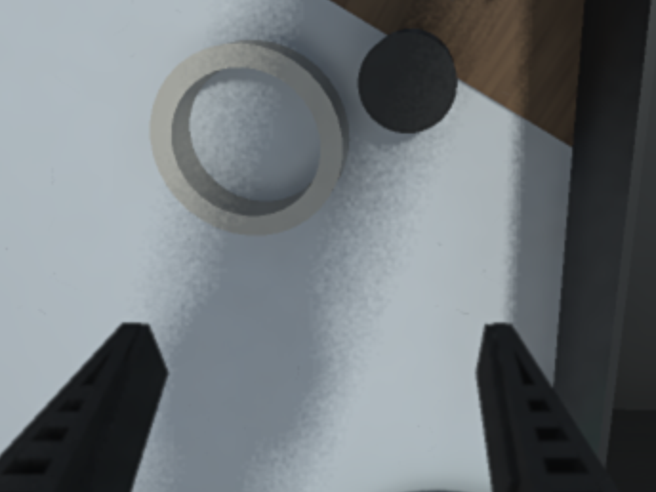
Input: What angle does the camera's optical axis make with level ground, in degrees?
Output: 64
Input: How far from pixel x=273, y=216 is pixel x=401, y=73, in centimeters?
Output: 10
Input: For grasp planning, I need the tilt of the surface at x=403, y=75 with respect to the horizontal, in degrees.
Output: 0
